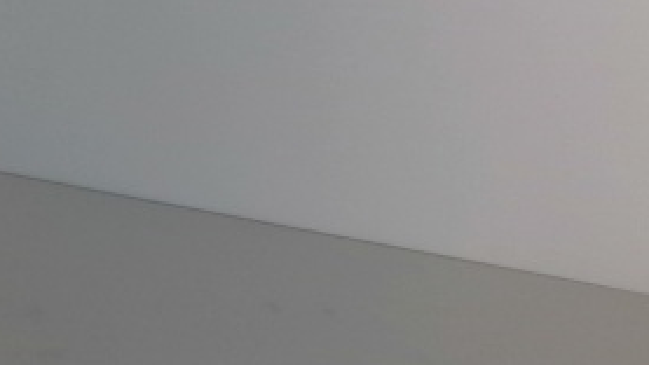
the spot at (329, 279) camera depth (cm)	62.6
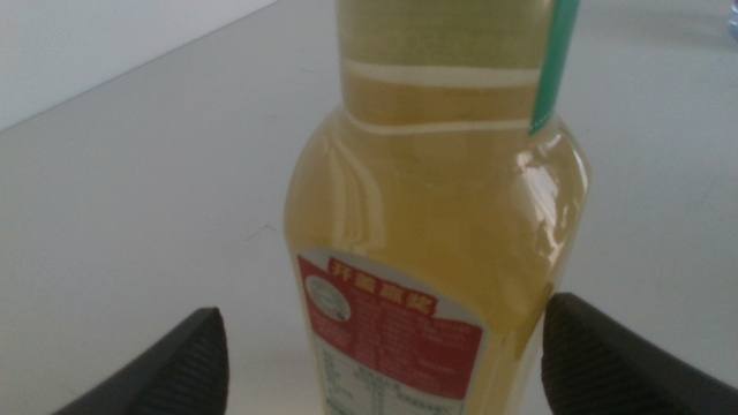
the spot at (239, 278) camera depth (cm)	26.5
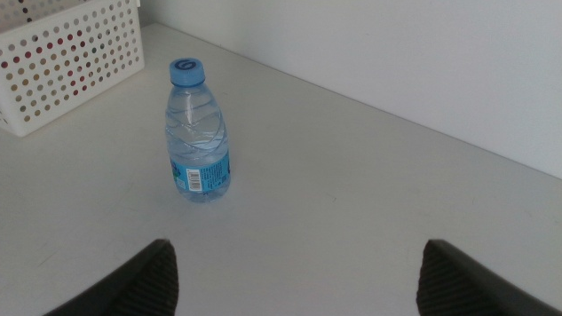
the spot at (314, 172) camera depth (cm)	52.1
